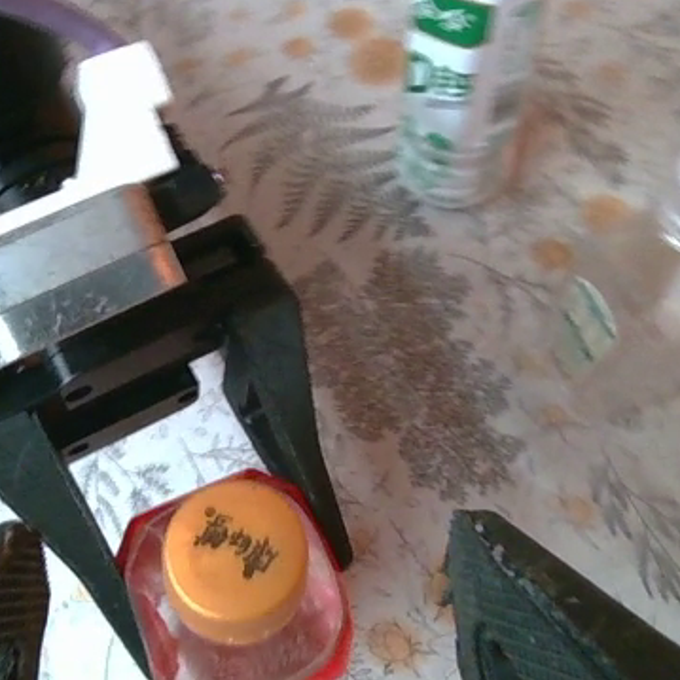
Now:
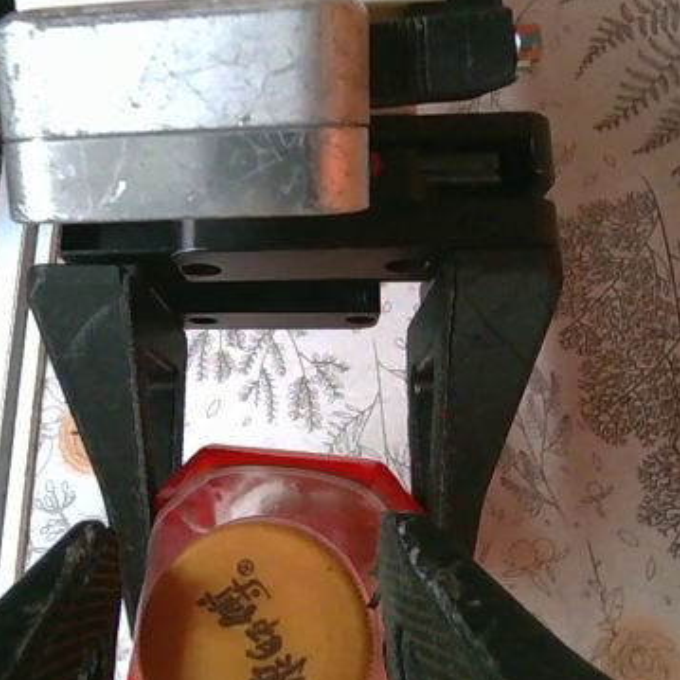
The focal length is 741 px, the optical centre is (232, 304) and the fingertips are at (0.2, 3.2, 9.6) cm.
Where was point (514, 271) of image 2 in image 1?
[270, 303]
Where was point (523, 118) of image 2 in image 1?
[232, 219]
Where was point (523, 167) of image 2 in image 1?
[244, 247]
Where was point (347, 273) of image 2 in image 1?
[173, 355]
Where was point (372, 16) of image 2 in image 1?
[148, 188]
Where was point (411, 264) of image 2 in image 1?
[209, 330]
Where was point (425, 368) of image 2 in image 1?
[248, 400]
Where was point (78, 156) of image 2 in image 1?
[29, 312]
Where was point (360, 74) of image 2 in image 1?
[156, 217]
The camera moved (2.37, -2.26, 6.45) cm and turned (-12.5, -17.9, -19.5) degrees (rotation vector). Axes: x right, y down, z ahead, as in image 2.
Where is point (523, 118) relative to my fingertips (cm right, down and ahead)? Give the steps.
Same point in image 1: (232, 219)
Lens distortion: too large to triangulate
Depth ≈ 13.7 cm
Right of the camera = (x − centre x) × depth ÷ focal length = (523 − 232) × 13.7 ÷ 741 = 5.4 cm
Down from the camera = (y − centre y) × depth ÷ focal length = (118 − 304) × 13.7 ÷ 741 = -3.4 cm
Offset = (right, down, depth) − fingertips = (5.4, -3.4, 13.7) − (0.2, 3.2, 9.6) = (5.2, -6.6, 4.1) cm
Is that point where the fingertips would close? no
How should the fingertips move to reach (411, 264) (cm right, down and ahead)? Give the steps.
Same point in image 1: (209, 330)
Lens distortion: small
Without the rotation = (209, 330) rotated by (12.5, 17.9, 19.5) degrees = (465, 198)
Disparity in y = 198 − 264 = -66 px
Pixels from centre = 198 − 304 = -106 px
Depth = (focal length × move down − pixels from centre × move ahead) ÷ disparity = (741 × (-2.26) − (-106) × 6.45) ÷ (-66) = (-1674.66 − (-683.7)) ÷ (-66) = -990.96 ÷ (-66) = 15.0 cm
Right of the camera = (x − centre x) × depth ÷ focal length = (411 − 232) × 15.0 ÷ 741 = 3.6 cm
Down from the camera = (y − centre y) × depth ÷ focal length = (264 − 304) × 15.0 ÷ 741 = -0.8 cm
Offset = (right, down, depth) − fingertips = (3.6, -0.8, 15.0) − (0.2, 3.2, 9.6) = (3.4, -4.0, 5.4) cm
Is that point where the fingertips would close? no
